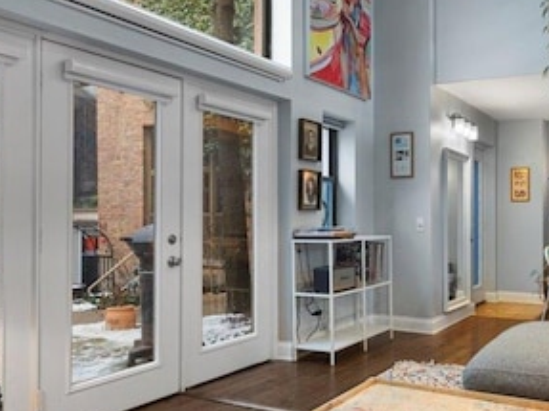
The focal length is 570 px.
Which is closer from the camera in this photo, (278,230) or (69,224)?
(69,224)

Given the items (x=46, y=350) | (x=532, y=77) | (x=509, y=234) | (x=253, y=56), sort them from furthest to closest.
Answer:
(x=509, y=234)
(x=532, y=77)
(x=253, y=56)
(x=46, y=350)

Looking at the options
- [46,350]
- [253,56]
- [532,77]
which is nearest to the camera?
[46,350]

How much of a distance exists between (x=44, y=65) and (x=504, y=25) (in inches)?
151

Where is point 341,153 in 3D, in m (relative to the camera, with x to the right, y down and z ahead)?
(0.67, -0.50, 5.42)

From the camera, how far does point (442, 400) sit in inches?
80.9

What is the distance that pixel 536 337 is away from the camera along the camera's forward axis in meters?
2.55

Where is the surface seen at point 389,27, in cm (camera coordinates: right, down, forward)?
(117, -180, 558)

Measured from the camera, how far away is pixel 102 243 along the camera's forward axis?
3.44 meters

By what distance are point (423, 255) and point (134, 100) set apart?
9.90 feet

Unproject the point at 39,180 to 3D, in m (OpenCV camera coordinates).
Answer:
(-1.14, -0.13, 3.12)

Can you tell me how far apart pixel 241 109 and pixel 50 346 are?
2002 mm

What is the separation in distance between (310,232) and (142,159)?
1480mm

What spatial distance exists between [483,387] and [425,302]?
294 centimetres

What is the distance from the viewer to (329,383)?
387 centimetres

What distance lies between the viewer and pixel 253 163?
4451 millimetres

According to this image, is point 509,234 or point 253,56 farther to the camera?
point 509,234

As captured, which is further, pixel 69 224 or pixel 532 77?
pixel 532 77

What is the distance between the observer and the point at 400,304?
5.46 metres

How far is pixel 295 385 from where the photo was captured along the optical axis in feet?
12.7

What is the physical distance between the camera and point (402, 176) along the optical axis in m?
5.40

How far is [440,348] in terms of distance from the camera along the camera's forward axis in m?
4.63

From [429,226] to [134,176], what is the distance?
2.85 meters
